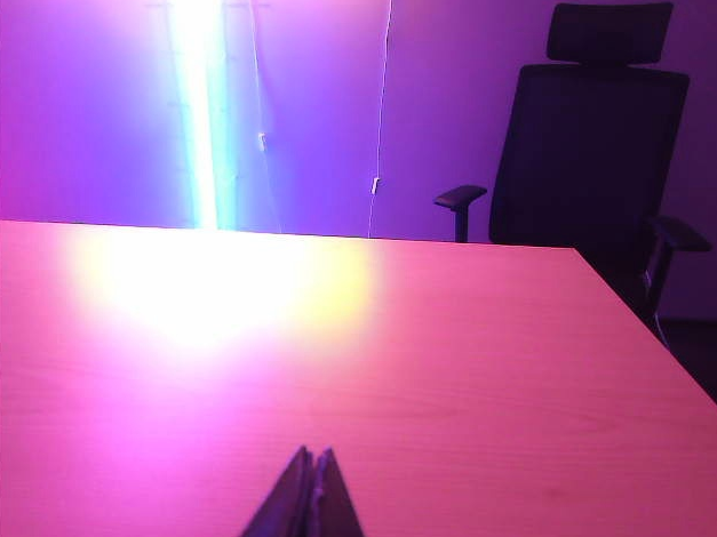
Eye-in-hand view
### What distance is the spot at pixel (26, 311) from the camera at in m? A rough figure will do. Leave out the unit.
0.5

### Give a pixel on the black office chair, and its distance along the optical axis in m.
(594, 167), 1.6 meters

### Point to a bright vertical light strip, then give the depth in m.
(200, 110), 1.9 meters

